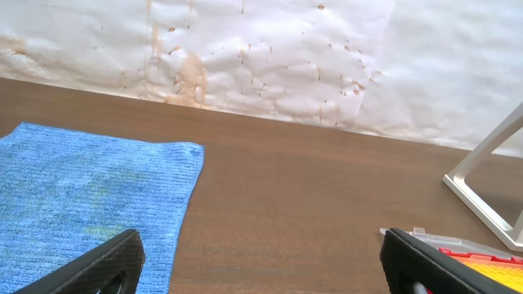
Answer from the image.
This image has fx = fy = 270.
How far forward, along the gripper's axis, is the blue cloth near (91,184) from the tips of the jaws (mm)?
About 201 millimetres, forward only.

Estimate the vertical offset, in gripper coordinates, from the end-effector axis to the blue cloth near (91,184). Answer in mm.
Move 123 millimetres down.

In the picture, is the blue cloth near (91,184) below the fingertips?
No.

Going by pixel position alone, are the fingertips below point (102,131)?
Yes.

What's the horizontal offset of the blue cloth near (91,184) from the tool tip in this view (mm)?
228 millimetres left, approximately.

